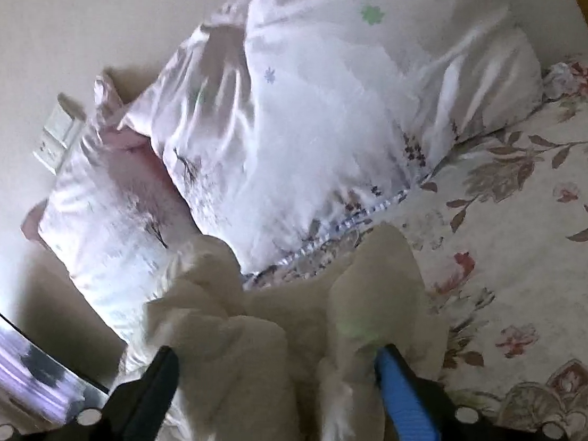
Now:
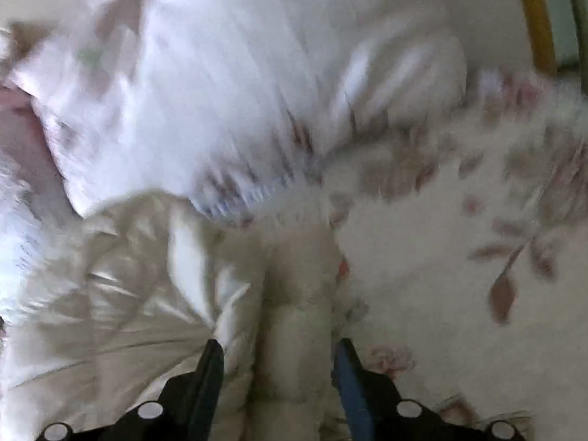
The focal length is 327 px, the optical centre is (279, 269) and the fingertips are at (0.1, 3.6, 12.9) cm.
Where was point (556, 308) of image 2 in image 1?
out of view
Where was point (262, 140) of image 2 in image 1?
[379, 156]
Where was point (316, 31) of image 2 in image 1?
[408, 51]
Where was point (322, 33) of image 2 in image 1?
[413, 52]
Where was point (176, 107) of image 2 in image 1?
[295, 133]
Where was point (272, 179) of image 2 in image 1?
[392, 191]
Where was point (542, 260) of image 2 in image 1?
out of view
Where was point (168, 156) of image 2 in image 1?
[295, 179]
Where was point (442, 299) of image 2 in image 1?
[553, 278]
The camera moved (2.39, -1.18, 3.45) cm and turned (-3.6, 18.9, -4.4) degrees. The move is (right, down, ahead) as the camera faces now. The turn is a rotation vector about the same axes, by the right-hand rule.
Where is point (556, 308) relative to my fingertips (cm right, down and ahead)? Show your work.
Match in image 1: out of view, so can't triangulate
Estimated depth ≈ 14.0 cm
Right of the camera ≈ 16.4 cm
Down from the camera ≈ 2.3 cm
Offset = (right, down, depth) - fingertips = (16.4, 2.3, 14.0) - (0.1, 3.6, 12.9) = (16.3, -1.3, 1.1) cm
Between the fingers? no
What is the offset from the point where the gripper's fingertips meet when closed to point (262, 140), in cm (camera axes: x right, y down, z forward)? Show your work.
Match in image 1: (379, 156)
Lens distortion: too large to triangulate
Estimated depth ≈ 30.1 cm
Right of the camera ≈ -1.7 cm
Down from the camera ≈ -12.5 cm
Offset = (right, down, depth) - fingertips = (-1.7, -12.5, 30.1) - (0.1, 3.6, 12.9) = (-1.8, -16.1, 17.2) cm
Between the fingers? no
